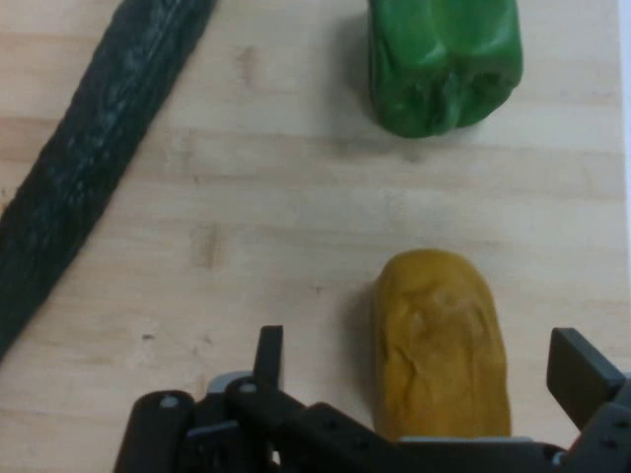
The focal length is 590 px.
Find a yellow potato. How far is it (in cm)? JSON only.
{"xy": [440, 340], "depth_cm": 21.4}
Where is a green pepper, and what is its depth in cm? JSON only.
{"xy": [444, 60], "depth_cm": 23.4}
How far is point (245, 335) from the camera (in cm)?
27.3
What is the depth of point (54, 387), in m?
0.271
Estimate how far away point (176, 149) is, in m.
0.292
